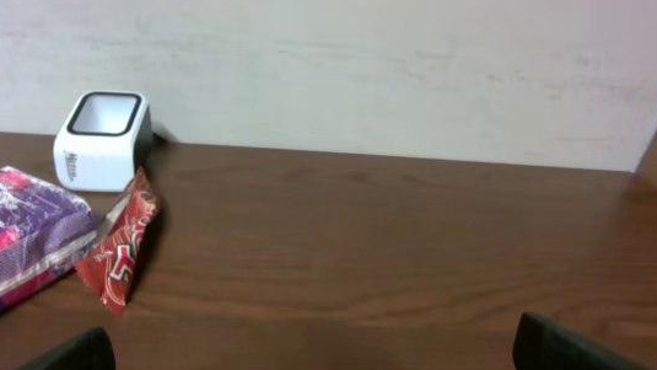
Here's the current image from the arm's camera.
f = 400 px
Between the purple packet at <4, 226> and the snack packet at <107, 267>, which has the smaller pixel column number, counting from the image's left edge: the purple packet at <4, 226> or the snack packet at <107, 267>?
Options: the purple packet | the snack packet
the purple packet
If this picture were rotated 180 degrees, would the snack packet at <107, 267> end up to the right or left of the purple packet at <4, 226>?
Options: left | right
left
